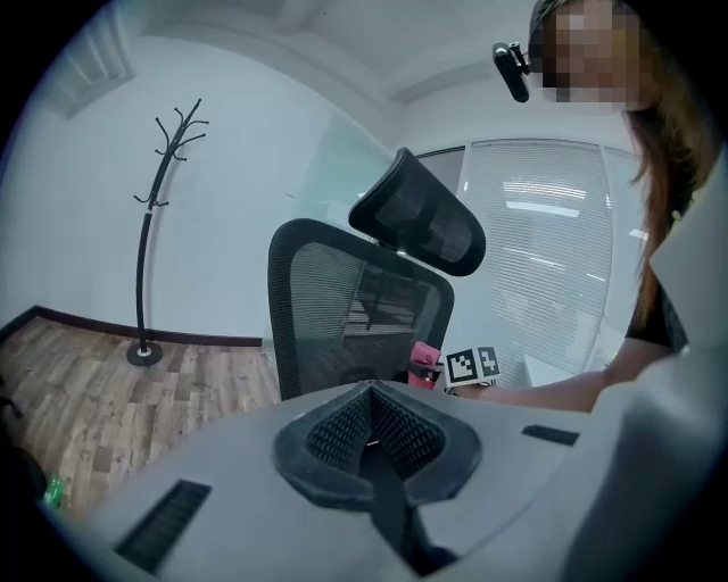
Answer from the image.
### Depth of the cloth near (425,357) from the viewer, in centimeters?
35.3 cm

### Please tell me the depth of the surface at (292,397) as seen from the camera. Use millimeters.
248 mm

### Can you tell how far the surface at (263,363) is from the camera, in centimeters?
122.1 cm

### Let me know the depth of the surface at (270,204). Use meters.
1.164 m

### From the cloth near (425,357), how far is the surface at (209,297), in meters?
1.519 m

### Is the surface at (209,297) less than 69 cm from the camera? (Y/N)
N

